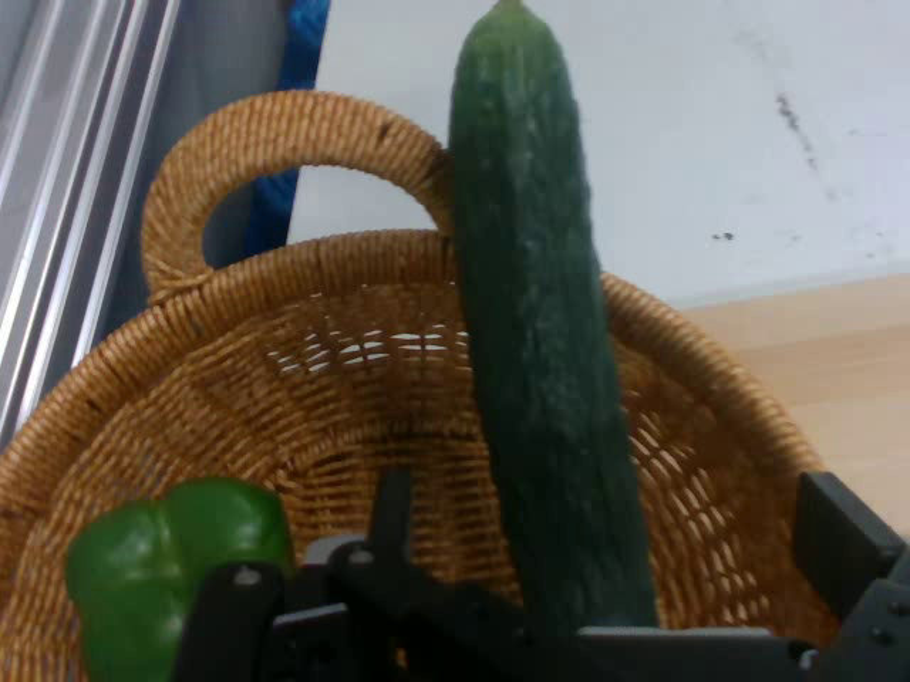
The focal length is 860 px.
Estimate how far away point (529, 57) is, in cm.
21.8
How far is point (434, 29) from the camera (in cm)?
41.5
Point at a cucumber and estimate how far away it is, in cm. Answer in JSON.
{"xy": [548, 354], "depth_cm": 21.7}
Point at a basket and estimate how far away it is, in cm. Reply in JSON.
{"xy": [354, 411], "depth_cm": 31.8}
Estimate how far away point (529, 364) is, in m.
0.218
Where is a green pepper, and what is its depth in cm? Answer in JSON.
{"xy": [164, 569], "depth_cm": 22.7}
